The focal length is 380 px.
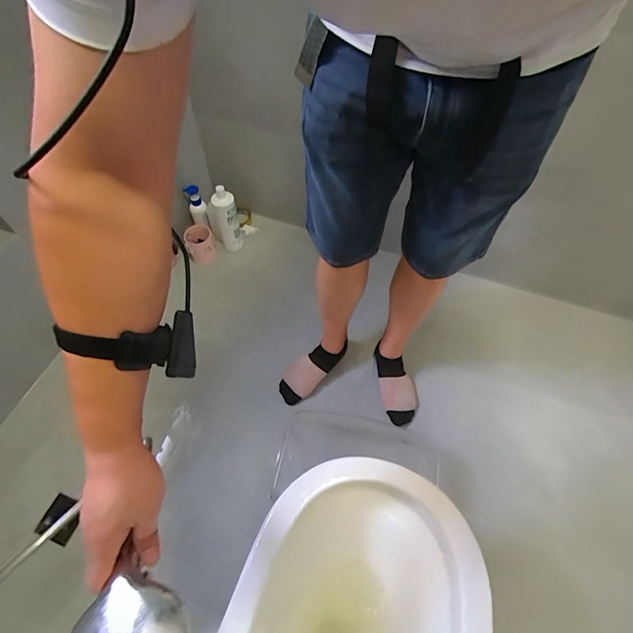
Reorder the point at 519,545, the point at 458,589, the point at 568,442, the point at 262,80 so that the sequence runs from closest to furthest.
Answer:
the point at 458,589, the point at 519,545, the point at 568,442, the point at 262,80

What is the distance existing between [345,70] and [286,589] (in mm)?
864

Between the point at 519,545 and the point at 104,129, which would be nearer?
the point at 104,129

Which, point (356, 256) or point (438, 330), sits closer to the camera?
point (356, 256)

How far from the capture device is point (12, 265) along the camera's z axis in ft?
3.270

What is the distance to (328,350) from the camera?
1.127 m

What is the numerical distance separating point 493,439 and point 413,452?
0.824ft

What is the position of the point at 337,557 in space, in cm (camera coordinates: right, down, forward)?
(4.3, 47.6, 74.4)

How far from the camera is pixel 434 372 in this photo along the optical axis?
3.797 feet

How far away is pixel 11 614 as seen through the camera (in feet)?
2.787

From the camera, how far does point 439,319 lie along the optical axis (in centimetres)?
119.9

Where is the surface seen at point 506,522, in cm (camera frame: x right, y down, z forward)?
(49.5, 53.4, 97.9)

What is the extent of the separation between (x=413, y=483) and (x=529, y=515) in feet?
1.950

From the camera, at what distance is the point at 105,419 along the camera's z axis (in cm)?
34.8

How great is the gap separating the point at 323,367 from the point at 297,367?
79 mm

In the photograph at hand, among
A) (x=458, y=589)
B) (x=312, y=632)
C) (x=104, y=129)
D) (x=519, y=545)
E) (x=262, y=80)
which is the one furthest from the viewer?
(x=262, y=80)

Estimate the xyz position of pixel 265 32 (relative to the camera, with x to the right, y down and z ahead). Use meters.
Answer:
(-0.164, -0.920, 1.220)

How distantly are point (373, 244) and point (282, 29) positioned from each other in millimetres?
952

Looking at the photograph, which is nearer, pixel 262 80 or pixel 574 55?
pixel 574 55

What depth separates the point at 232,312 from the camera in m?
1.449

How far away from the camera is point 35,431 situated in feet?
4.006

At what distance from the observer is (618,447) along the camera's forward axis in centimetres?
114.2

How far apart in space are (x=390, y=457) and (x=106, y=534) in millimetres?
828
